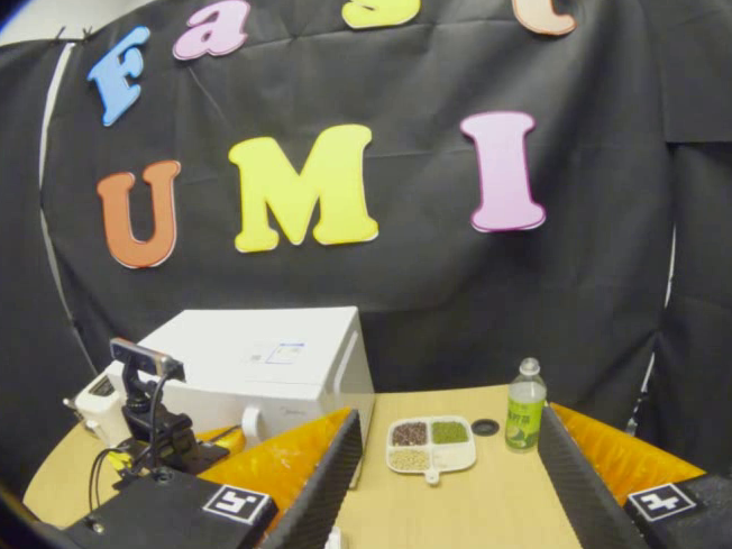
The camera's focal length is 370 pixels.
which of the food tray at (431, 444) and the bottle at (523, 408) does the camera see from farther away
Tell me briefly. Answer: the food tray
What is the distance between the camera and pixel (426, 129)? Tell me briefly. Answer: The camera is 73.8 centimetres from pixel (426, 129).
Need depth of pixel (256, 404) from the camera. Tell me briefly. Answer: 44.2 centimetres from the camera.
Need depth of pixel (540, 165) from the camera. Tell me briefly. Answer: 69.0 centimetres.
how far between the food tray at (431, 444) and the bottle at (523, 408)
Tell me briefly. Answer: roughly 20.1 centimetres
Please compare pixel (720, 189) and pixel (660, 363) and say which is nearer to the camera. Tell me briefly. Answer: The closer one is pixel (720, 189).
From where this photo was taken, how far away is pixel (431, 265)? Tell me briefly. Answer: 80.3 centimetres from the camera.
